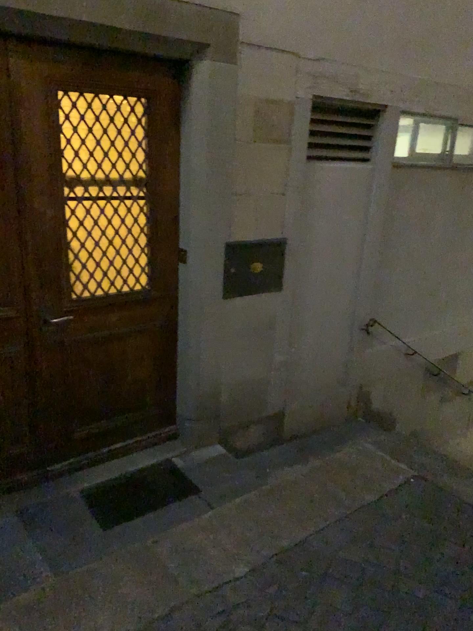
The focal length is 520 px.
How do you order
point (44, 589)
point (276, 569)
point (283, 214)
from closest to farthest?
point (44, 589) < point (276, 569) < point (283, 214)

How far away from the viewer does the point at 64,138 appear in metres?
2.55

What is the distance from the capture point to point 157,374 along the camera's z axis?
3273 mm

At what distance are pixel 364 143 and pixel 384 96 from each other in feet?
1.06

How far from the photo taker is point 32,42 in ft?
7.68

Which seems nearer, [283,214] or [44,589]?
[44,589]

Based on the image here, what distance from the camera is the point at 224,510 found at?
81.2 inches

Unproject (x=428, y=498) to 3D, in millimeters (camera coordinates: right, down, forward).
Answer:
(829, 812, 2252)

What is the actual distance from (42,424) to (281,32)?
8.30 feet

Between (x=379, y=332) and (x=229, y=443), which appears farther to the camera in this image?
(x=379, y=332)

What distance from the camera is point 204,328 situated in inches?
125

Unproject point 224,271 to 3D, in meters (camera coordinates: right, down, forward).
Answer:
(-0.07, -0.23, 3.16)

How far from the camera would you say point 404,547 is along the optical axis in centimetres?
194

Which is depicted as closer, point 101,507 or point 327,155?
point 101,507

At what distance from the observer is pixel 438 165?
4.08 meters

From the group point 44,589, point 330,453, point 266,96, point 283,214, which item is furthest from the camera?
point 283,214

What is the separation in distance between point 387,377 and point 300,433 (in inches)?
41.9

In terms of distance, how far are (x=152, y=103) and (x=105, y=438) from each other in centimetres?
194

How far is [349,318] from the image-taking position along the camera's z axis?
407 centimetres

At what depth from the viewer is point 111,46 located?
8.13 ft

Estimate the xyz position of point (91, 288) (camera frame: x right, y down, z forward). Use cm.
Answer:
(-79, -11, 286)

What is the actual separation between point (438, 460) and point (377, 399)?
2.04 metres

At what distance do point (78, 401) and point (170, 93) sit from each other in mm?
1775
